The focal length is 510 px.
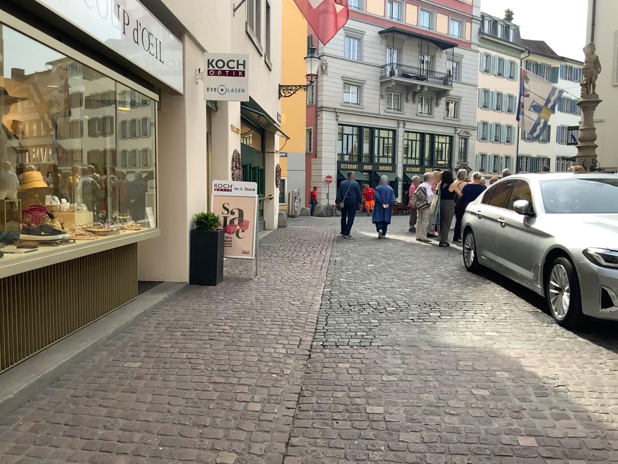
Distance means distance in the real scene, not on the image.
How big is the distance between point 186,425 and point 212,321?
205 centimetres

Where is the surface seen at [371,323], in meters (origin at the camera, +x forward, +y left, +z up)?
(4.84, -0.64, -0.86)

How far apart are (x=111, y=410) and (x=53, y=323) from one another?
1.12 meters

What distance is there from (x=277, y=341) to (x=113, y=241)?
5.24 feet

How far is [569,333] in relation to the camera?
4.42m

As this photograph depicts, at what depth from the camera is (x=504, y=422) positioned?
111 inches

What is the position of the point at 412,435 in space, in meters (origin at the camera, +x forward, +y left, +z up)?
(2.74, -0.58, -1.08)

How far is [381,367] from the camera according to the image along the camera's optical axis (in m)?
3.74

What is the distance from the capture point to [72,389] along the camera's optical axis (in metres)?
3.28

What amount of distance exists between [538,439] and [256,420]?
1511 mm

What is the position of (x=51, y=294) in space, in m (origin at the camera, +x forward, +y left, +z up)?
(3.67, 1.81, -0.45)

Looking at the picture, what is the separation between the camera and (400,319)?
4.96 m

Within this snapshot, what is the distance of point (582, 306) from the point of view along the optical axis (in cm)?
436

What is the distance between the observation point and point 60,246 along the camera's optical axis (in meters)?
3.58

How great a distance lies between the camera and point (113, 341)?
4.22 m

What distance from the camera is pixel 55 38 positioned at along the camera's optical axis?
3588 mm

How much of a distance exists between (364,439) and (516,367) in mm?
1501
